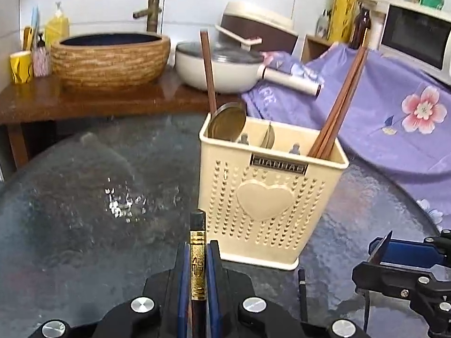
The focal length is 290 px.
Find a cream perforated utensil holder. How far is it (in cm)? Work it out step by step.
Position in the image: (271, 204)
Endpoints: (200, 182), (327, 203)
Span in the image = √((327 − 200)² + (203 − 182)²) = 129 px
Actual span ≈ 13.0 cm
Distance = focal length × actual span ÷ span in the image = 290 × 13.0 ÷ 129 = 29.2 cm
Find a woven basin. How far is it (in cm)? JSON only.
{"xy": [111, 58], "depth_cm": 69.2}
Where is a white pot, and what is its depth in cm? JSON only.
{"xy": [219, 66], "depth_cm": 76.8}
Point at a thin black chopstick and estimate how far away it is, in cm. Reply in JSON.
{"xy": [303, 296], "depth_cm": 29.9}
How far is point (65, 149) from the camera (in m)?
0.517
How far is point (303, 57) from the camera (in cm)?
128.7
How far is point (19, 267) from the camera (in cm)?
28.7
